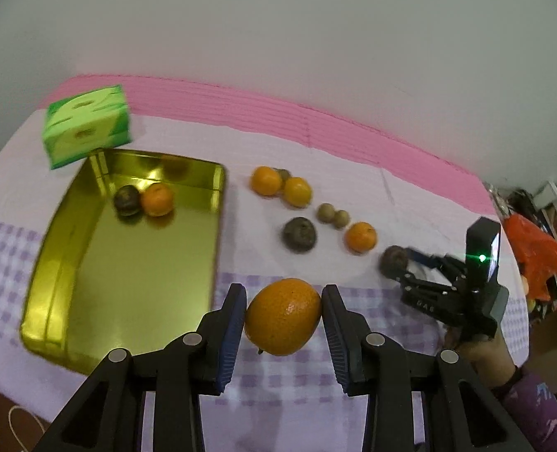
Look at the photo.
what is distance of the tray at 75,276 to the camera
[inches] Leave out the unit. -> 8.2
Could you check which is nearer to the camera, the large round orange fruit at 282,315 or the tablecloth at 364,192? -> large round orange fruit
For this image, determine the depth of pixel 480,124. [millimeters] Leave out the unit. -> 525
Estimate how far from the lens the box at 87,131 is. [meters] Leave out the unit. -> 0.255
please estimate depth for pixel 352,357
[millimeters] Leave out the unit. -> 71
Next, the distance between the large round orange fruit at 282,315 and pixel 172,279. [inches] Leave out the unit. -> 7.2
